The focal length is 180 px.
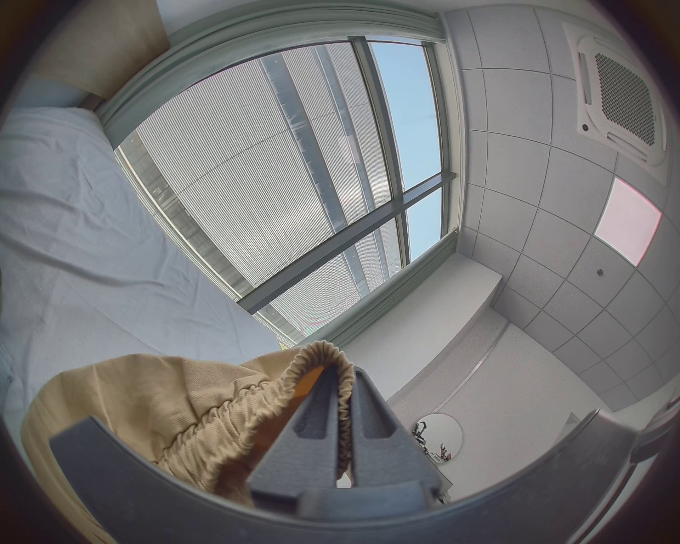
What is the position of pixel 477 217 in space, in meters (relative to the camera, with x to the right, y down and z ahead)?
(1.717, -0.683, 1.902)

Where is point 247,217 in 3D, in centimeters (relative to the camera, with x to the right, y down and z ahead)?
(-59.8, -35.8, 109.0)

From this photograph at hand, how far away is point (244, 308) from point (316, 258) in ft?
2.230

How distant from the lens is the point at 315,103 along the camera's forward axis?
0.926 meters

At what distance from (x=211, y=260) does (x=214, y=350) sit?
69.4cm

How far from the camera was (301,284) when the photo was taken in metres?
1.510

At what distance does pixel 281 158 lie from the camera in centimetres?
101.8

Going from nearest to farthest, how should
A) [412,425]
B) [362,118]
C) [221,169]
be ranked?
[221,169], [362,118], [412,425]

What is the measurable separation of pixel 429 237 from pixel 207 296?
98.48 inches

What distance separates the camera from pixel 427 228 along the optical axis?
220.5 centimetres

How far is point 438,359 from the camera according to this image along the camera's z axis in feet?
6.275

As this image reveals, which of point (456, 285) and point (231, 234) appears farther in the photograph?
point (456, 285)

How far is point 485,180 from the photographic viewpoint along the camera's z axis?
152.3 centimetres

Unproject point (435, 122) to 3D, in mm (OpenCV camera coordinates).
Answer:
(1028, -1609, 1474)

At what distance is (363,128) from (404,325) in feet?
6.630

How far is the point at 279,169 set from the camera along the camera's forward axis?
1.048 meters

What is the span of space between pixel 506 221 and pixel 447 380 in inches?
83.37

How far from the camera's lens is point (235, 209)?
1026 mm

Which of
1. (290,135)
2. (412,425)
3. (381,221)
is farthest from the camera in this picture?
(412,425)

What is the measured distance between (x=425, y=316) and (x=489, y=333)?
128.8cm

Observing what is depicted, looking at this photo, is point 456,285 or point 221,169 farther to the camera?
point 456,285

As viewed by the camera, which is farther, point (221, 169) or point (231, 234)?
point (231, 234)

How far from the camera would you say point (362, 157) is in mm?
1316
